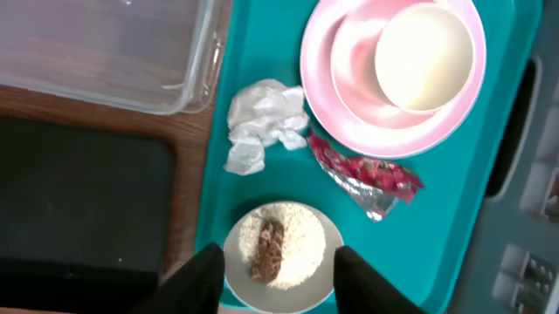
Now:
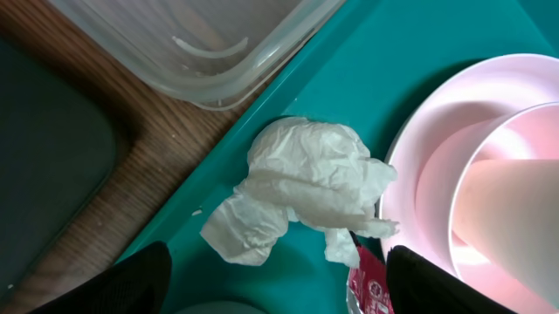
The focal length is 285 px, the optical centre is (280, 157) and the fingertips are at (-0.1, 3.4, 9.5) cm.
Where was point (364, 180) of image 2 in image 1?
[284, 102]
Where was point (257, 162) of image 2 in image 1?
[230, 123]
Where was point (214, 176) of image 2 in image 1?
[219, 142]
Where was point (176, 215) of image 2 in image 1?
[214, 173]
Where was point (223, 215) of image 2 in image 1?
[232, 157]
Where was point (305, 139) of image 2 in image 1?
[244, 99]
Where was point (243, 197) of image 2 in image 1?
[238, 144]
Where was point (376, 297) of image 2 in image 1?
[330, 156]
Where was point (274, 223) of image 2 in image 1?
[256, 147]
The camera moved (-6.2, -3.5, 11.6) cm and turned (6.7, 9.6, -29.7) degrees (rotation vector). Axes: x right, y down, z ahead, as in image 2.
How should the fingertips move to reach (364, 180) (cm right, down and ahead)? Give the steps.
Same point in image 1: (284, 102)
Lens distortion: small
With the camera's turn undone = (284, 102) rotated by (-6.7, -9.6, 29.7) degrees = (256, 131)
Disparity in x = 256 − 364 = -108 px
Pixels from centre = 256 − 280 = -24 px
Depth = (focal length × move right − pixels from centre × move ahead) / disparity = (285 × (-6.2) − (-24) × 11.6) / (-108) = (-1767 − (-278.4)) / (-108) = -1488.6 / (-108) = 13.8 cm
Right of the camera = (x − centre x) × depth / focal length = (364 − 280) × 13.8 / 285 = 4.1 cm
Down from the camera = (y − centre y) × depth / focal length = (180 − 157) × 13.8 / 285 = 1.1 cm
From the fingertips = (right, down, depth) − fingertips = (4.1, 1.1, 13.8) − (-0.1, 3.4, 9.5) = (4.2, -2.3, 4.3) cm
Between the fingers? no
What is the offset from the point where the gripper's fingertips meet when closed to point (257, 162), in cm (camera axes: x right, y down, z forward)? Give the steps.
Same point in image 1: (230, 123)
Lens distortion: small
With the camera's turn undone = (230, 123) rotated by (-6.7, -9.6, 29.7) degrees = (198, 121)
Disparity in x = 198 − 257 = -59 px
Pixels from centre = 198 − 280 = -82 px
Depth = (focal length × move right − pixels from centre × move ahead) / disparity = (285 × (-6.2) − (-82) × 11.6) / (-59) = (-1767 − (-951.2)) / (-59) = -815.8 / (-59) = 13.8 cm
Right of the camera = (x − centre x) × depth / focal length = (257 − 280) × 13.8 / 285 = -1.1 cm
Down from the camera = (y − centre y) × depth / focal length = (162 − 157) × 13.8 / 285 = 0.2 cm
From the fingertips = (right, down, depth) − fingertips = (-1.1, 0.2, 13.8) − (-0.1, 3.4, 9.5) = (-1.0, -3.2, 4.3) cm
Between the fingers? no
